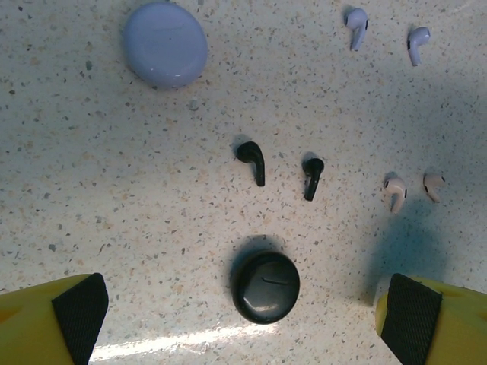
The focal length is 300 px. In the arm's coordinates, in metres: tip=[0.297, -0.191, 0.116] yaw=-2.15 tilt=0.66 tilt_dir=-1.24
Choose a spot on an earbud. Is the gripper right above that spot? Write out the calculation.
Earbud: at (420, 36)
Where the gripper would land: (176, 240)
Offset right in the image ~ 0.213 m
Offset up in the image ~ 0.173 m
Image right, in the arm's axes = (cos(yaw), sin(yaw)) = (cos(-2.15), sin(-2.15)) = (-0.547, -0.837)
Image up, in the arm's axes = (-sin(yaw), cos(yaw)) = (0.837, -0.547)
Move = offset right * image right + offset up * image up = 0.213 * (-0.547, -0.837) + 0.173 * (0.837, -0.547) = (0.028, -0.273) m
New position = tip + move = (0.297, -0.191) + (0.028, -0.273) = (0.325, -0.464) m
Length of the move = sqrt(0.028**2 + (-0.273)**2) = 0.274 m
Lined up (within 0.02 m)? 0.274 >= 0.02, so no
